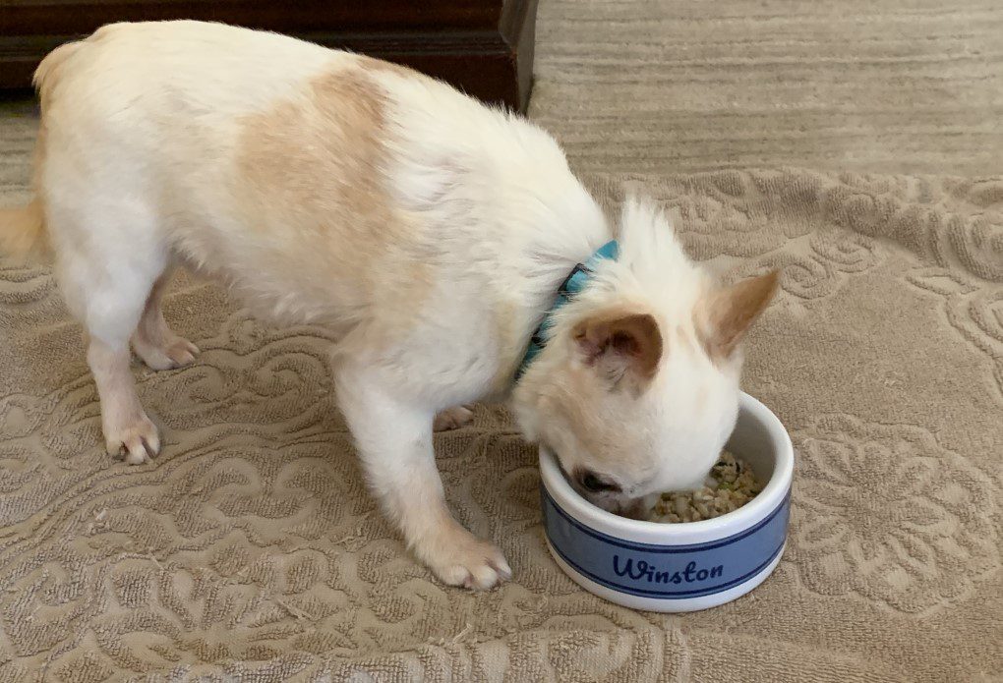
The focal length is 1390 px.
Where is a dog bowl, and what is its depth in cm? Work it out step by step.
Location: (678, 545)
Endpoints: (560, 566), (789, 499)
Size in the image = √((789 − 560)² + (566 − 499)²) = 239 px
True size ≈ 14.3 cm
Distance from the camera = focal length × true size ÷ size in the image = 1390 × 14.3 ÷ 239 = 83.2 cm
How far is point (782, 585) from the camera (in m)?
0.869
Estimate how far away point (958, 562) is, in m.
0.875
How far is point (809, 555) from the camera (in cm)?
88.6
